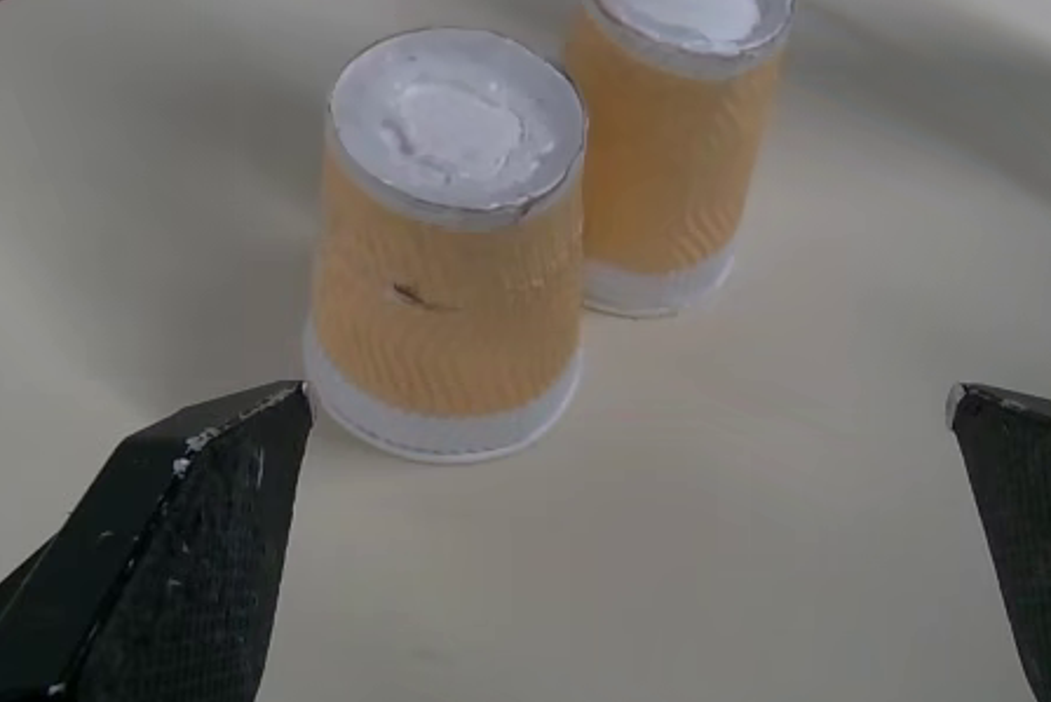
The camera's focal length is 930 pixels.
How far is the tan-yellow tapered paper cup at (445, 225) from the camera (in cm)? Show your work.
Real size ≈ 10.6 cm
Endpoints: (441, 461), (449, 29)
Size in the image = √((449 − 441)² + (461 − 29)²) = 432 px
Distance from the camera = focal length × real size / size in the image = 930 × 10.6 / 432 = 22.8 cm
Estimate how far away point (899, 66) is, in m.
0.353
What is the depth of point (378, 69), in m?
0.194
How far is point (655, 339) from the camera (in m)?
0.269
